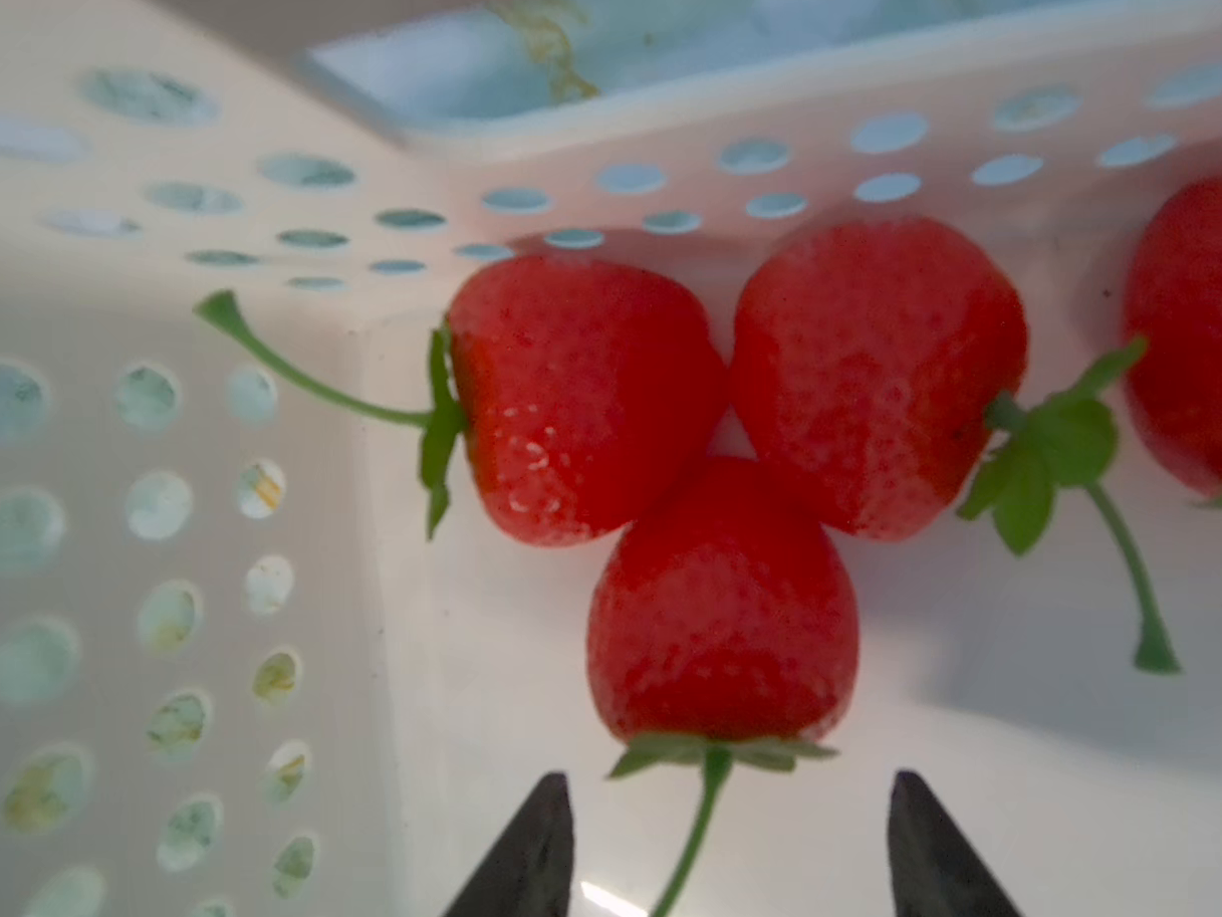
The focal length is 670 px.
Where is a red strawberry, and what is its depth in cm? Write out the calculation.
Pixel: (830, 342)
Endpoints: (743, 291), (989, 434)
Apparent span = sqrt((989 - 743)^2 + (434 - 291)^2) = 285 px
Physical span ≈ 4.2 cm
Distance = focal length * physical span / apparent span = 670 * 4.2 / 285 = 9.9 cm
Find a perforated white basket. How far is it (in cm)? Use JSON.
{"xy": [135, 731], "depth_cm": 10.4}
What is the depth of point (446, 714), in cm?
13.7
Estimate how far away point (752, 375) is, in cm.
10.6
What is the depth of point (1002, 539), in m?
0.112
